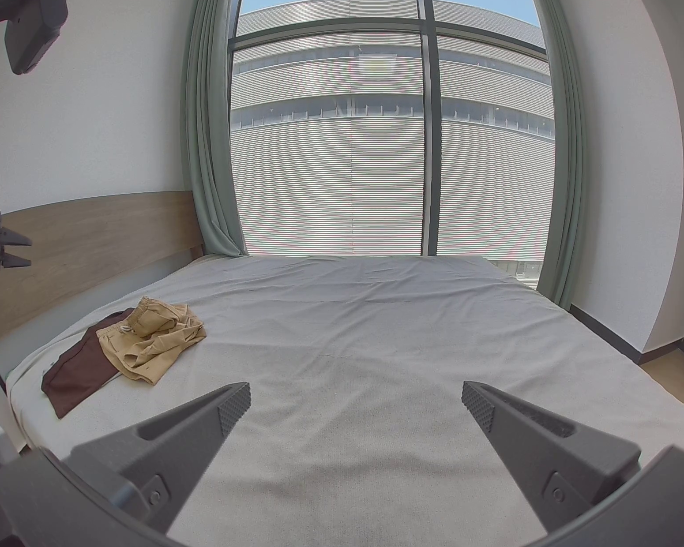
**Question:** Along the viewing direction, how far away is the surface at <316, 149>? Use a full sentence.
**Answer:** The z-distance from the camera to the surface at <316, 149> is 1.37m.

**Question:** How far is the surface at <464, 155> from where the picture was taken? Use a full sentence.
**Answer:** Looking through the camera, the surface at <464, 155> is about 1.23m away.

**Question:** Estimate the distance from the camera to the surface at <183, 90>. Use a full sentence.
**Answer:** The z-distance from the camera to the surface at <183, 90> is 1.16m.

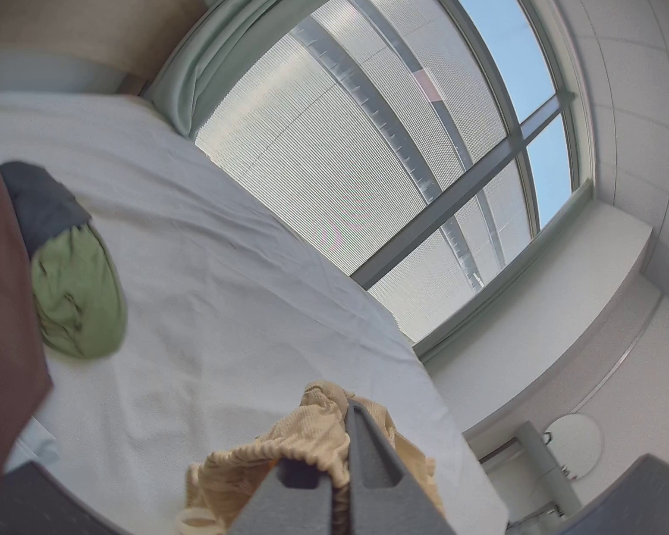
**Question:** Along the viewing direction, how far away is the surface at <486, 214>? Use a full sentence.
**Answer:** The z-distance from the camera to the surface at <486, 214> is 1.48m.

**Question:** How far is the surface at <445, 220> from where the picture was taken? Use a full sentence.
**Answer:** Looking through the camera, the surface at <445, 220> is about 1.37m away.

**Question:** Estimate the distance from the camera to the surface at <312, 199>. Use a full sentence.
**Answer:** The z-distance from the camera to the surface at <312, 199> is 1.20m.

